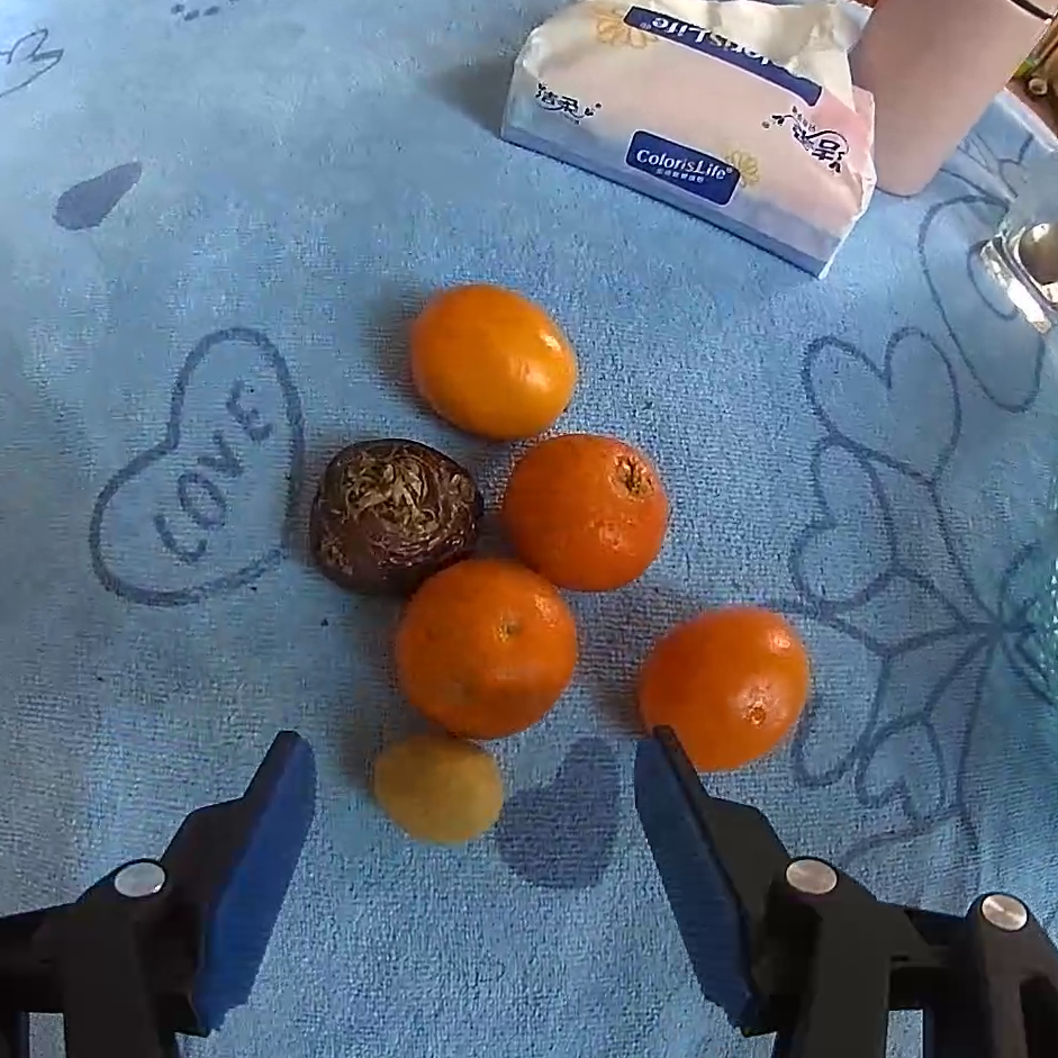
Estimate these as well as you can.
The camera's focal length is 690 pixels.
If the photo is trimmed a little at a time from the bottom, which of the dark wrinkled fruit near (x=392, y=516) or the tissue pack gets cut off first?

The dark wrinkled fruit.

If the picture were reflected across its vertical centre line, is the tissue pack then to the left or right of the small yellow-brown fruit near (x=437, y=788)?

Left.

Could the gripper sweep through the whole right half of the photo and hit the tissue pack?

Yes.

